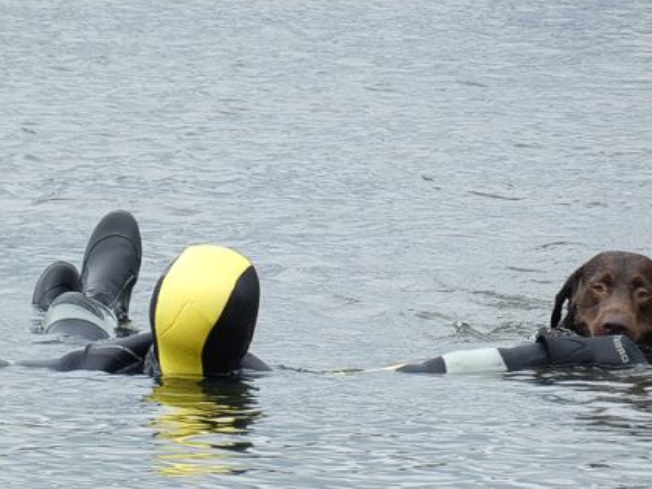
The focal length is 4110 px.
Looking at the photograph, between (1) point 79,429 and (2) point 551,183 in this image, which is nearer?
(1) point 79,429

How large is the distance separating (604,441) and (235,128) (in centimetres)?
1721

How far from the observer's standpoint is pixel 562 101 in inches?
1340

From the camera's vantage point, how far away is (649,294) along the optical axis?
763 inches

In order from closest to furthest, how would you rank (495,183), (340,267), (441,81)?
(340,267)
(495,183)
(441,81)

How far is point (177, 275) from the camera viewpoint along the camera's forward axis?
16.4m

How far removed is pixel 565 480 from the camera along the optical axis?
13.7 m

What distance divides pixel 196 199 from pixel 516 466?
42.9 feet

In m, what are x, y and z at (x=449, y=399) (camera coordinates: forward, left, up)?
(16.62, -0.50, -0.63)

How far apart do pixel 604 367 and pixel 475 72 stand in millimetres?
18559

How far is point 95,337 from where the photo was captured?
1943 centimetres

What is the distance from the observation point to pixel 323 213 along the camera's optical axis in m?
26.5

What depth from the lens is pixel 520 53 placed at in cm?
3807

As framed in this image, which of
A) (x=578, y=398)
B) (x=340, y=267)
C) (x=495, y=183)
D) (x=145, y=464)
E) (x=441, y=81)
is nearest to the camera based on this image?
(x=145, y=464)

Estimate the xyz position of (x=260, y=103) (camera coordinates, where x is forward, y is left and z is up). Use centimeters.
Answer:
(3407, 55, 117)

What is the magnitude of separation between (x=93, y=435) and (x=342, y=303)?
705cm

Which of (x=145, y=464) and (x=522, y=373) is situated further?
(x=522, y=373)

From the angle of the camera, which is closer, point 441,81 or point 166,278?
point 166,278

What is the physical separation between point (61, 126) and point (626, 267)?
43.3ft

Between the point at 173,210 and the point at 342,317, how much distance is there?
205 inches

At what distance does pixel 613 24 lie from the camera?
133ft

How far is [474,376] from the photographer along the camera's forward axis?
17.7m

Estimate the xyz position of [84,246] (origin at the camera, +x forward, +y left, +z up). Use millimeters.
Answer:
(24380, 1434, -9)
